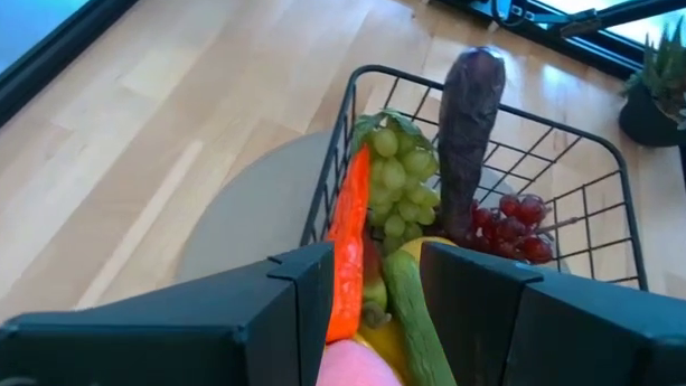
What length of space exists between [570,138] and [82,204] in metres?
0.553

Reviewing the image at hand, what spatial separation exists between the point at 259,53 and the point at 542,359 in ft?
1.457

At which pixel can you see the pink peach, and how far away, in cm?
(360, 367), 18.6 cm

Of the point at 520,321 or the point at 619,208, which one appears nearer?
the point at 520,321

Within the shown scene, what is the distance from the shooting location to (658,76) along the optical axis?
0.446 metres

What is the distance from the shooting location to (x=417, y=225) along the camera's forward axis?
1.068 ft

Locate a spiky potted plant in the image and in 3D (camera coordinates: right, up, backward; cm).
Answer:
(668, 83), at (39.8, 13.4, -43.6)

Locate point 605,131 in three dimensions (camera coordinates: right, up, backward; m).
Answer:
(0.368, 0.086, -0.499)

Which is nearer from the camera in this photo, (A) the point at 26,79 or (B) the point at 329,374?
(B) the point at 329,374

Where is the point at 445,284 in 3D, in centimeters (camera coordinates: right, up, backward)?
(2.5, -2.3, -8.9)

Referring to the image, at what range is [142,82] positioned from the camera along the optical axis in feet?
1.241

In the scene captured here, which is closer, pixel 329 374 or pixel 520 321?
pixel 520 321

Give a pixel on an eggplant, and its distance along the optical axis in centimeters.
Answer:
(468,115), 24.6 centimeters

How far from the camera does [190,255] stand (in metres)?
0.302

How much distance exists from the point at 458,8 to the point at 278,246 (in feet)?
1.494

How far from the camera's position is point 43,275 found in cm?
27.3

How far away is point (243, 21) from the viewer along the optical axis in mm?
453

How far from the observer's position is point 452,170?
27.0 centimetres

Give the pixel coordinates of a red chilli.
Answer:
[346, 250]

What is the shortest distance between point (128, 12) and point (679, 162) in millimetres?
743

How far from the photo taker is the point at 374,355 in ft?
0.661
